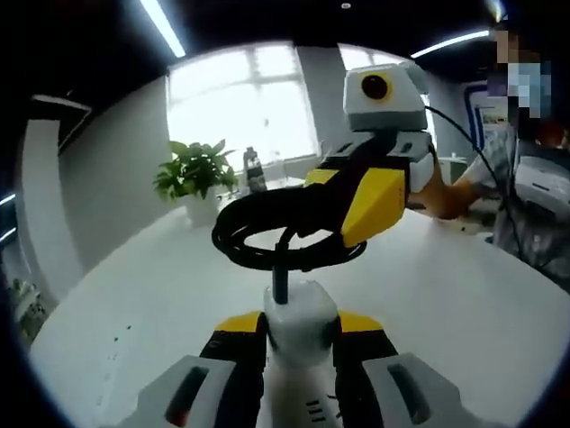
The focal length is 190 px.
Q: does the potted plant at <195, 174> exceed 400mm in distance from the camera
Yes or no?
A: yes
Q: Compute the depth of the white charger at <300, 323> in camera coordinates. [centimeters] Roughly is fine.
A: Maybe 8cm.
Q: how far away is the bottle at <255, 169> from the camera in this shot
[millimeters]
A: It's about 763mm away.
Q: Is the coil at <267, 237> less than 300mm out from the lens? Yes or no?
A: no
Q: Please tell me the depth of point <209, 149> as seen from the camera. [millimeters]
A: Somewhere near 769mm.
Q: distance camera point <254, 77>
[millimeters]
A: Depth: 1890mm.
